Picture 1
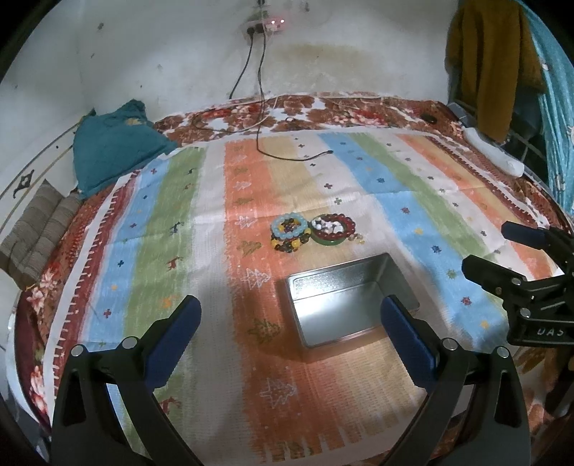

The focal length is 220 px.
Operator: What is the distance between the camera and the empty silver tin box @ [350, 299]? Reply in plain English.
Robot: The camera is 286mm from the empty silver tin box @ [350, 299].
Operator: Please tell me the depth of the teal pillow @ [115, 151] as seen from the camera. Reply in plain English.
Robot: 555mm from the camera.
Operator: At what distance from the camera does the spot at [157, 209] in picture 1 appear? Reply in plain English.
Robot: It's about 440mm away.
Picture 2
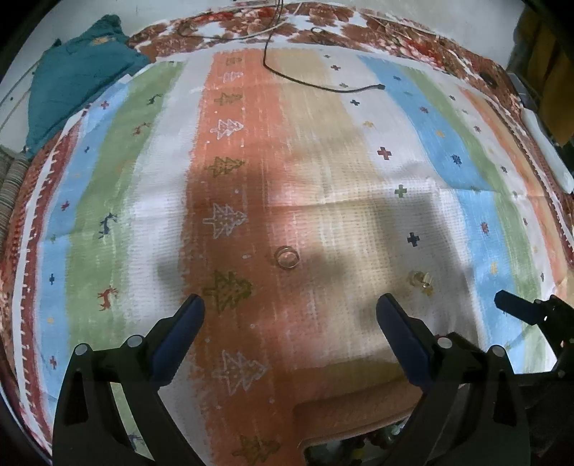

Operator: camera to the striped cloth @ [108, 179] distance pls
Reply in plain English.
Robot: The striped cloth @ [108, 179] sits about 205mm away.
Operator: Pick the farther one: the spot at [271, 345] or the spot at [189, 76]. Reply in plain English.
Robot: That would be the spot at [189, 76].
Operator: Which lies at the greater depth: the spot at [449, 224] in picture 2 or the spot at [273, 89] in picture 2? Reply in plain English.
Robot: The spot at [273, 89] in picture 2, I'd say.
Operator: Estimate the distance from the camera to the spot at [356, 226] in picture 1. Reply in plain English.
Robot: Close to 393mm.
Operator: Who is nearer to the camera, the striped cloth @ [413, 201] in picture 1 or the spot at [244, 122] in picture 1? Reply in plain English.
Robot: Closer: the striped cloth @ [413, 201] in picture 1
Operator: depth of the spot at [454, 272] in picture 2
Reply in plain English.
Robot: I'd estimate 191mm.
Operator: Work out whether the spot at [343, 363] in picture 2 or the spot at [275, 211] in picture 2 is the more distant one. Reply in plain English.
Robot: It would be the spot at [275, 211] in picture 2.
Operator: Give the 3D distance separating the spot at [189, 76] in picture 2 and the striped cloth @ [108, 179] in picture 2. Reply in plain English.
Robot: Around 236mm.
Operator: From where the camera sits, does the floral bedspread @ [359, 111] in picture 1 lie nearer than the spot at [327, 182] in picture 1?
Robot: no
